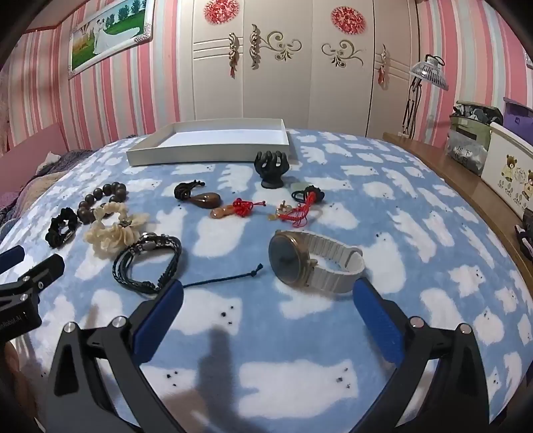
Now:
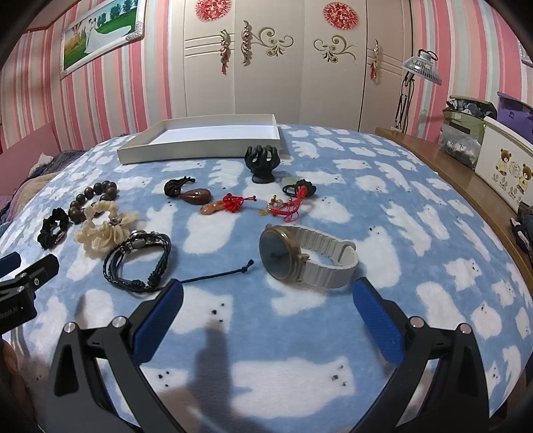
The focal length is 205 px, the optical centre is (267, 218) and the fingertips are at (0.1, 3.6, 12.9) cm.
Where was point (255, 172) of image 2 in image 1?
[264, 177]
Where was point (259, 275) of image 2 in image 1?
[267, 279]
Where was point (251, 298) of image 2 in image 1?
[259, 301]
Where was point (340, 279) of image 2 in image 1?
[347, 284]
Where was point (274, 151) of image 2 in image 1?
[284, 157]
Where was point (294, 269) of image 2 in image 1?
[303, 274]
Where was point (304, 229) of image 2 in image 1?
[313, 235]
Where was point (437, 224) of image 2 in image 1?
[442, 231]
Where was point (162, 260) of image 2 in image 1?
[172, 263]
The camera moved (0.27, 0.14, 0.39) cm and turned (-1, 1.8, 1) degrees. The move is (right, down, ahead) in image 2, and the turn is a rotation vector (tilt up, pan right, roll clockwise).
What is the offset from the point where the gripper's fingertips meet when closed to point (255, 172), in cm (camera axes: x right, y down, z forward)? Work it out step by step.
Match in image 1: (264, 177)
Lens distortion: small
Corrected for the turn = (264, 177) rotated by (1, -1.8, -1) degrees = (257, 173)
Disparity in x = 257 − 255 = 2 px, too small to triangulate
Depth by eye ≈ 28.1 cm
Right of the camera ≈ -1.7 cm
Down from the camera ≈ -6.5 cm
Offset = (right, down, depth) − fingertips = (-1.7, -6.5, 28.1) − (0.1, 3.6, 12.9) = (-1.8, -10.1, 15.2) cm
If I closed now, would that point be between the fingertips? no
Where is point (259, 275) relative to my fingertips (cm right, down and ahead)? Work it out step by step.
Match in image 1: (267, 279)
Lens distortion: small
Corrected for the turn = (267, 279) rotated by (1, -1.8, -1) degrees = (262, 275)
Disparity in x = 262 − 259 = 3 px, too small to triangulate
Depth by eye ≈ 16.0 cm
Right of the camera ≈ -0.7 cm
Down from the camera ≈ 4.6 cm
Offset = (right, down, depth) − fingertips = (-0.7, 4.6, 16.0) − (0.1, 3.6, 12.9) = (-0.8, 1.0, 3.1) cm
If I closed now, would that point be between the fingertips? no
